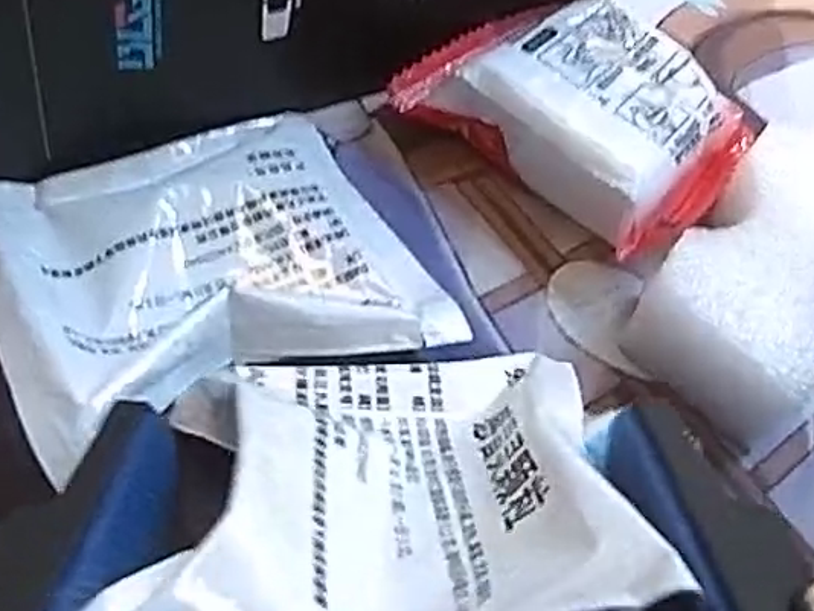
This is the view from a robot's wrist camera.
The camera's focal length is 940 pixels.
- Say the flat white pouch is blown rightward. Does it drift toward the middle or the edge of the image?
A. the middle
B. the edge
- A. the middle
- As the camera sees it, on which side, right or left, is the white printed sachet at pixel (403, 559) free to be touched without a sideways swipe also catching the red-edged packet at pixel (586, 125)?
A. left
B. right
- A. left
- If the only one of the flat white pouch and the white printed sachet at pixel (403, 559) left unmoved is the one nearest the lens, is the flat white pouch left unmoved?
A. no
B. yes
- A. no
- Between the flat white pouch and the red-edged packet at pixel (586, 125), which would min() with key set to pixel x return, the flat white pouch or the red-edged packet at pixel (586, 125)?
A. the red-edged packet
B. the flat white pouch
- B. the flat white pouch
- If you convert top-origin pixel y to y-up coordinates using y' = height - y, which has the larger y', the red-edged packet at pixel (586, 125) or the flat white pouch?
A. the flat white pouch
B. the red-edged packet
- B. the red-edged packet
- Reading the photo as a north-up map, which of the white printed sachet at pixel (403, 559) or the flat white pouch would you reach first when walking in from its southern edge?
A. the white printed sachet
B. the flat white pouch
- A. the white printed sachet
